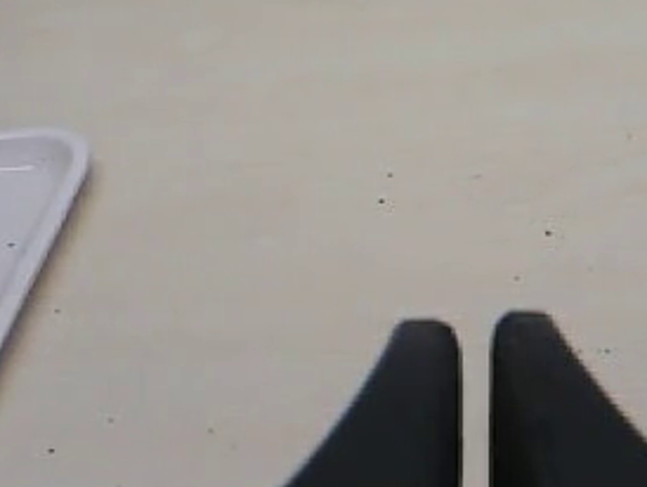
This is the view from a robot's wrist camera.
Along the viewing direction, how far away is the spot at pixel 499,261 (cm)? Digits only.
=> 38.9
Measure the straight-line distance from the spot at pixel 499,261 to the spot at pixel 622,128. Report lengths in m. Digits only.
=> 0.085
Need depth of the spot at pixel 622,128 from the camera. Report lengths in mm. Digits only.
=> 432
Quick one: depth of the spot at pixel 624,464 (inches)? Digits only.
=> 3.3
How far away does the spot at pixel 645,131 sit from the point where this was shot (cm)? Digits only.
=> 42.9
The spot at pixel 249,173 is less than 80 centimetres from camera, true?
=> Yes.
